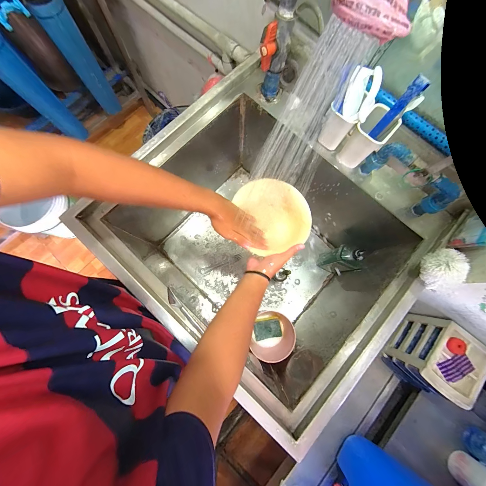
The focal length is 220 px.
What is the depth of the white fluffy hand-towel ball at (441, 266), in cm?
44.6
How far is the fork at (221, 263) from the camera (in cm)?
88.1
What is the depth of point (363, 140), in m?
0.484
